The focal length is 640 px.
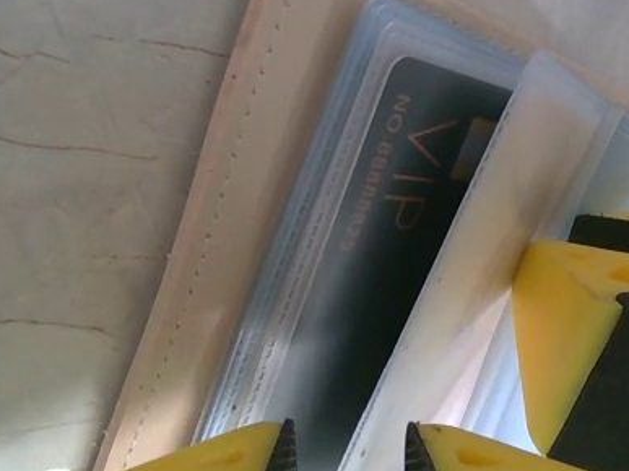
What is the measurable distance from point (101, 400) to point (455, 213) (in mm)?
66

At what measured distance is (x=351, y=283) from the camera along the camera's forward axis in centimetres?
10.7

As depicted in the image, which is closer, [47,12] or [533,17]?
[47,12]

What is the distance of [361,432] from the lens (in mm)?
124

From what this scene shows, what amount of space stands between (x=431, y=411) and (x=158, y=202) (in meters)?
0.085

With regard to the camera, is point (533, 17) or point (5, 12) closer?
point (5, 12)

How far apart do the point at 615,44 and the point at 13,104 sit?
0.116m

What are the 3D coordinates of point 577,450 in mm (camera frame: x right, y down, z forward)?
(46, 37, 109)

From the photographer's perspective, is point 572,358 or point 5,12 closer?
point 5,12

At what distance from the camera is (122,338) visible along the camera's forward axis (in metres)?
0.096

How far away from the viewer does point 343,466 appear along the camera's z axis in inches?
5.07

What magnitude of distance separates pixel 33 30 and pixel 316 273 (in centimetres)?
5.2

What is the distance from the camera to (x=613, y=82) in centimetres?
13.6

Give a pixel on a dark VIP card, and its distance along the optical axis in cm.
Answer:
[397,246], 11.0 cm

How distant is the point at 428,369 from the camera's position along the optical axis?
0.426 feet

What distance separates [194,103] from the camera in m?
0.084

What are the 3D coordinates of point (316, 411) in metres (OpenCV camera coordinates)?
(0.000, 0.032, 0.118)

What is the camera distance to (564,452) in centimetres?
11.1

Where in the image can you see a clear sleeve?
(486, 262)
